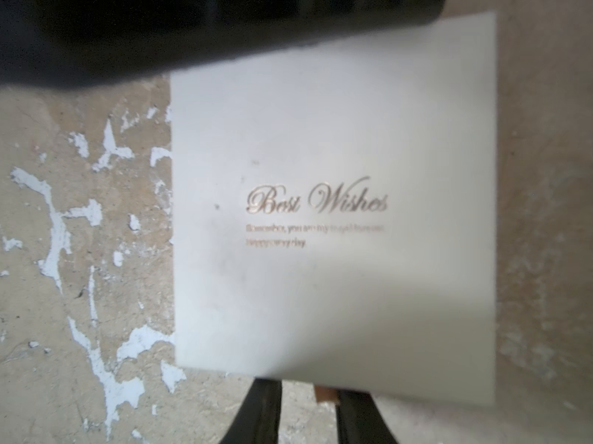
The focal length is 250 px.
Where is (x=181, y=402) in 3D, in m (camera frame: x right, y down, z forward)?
(-0.061, 0.090, 0.136)

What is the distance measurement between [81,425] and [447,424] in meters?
0.204

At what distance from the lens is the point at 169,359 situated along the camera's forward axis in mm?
135

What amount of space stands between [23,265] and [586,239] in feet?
0.918

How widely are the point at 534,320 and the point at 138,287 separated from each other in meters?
0.180

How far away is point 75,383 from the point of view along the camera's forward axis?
15.5 centimetres

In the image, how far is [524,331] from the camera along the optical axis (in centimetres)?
9.2

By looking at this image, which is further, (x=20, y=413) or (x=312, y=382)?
(x=20, y=413)

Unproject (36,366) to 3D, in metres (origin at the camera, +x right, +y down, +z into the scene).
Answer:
(-0.162, 0.085, 0.162)

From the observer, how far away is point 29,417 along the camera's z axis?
6.60 inches

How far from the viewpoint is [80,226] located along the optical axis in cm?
14.4

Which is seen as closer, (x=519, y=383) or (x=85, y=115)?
(x=519, y=383)

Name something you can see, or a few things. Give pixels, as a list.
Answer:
- drawer-style jewelry box (335, 172)

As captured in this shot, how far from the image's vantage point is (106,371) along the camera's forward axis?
0.484ft

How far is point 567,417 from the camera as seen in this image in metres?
0.091

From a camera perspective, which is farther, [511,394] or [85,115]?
[85,115]

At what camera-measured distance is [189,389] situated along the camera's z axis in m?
0.134

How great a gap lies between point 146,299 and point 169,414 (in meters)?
0.060
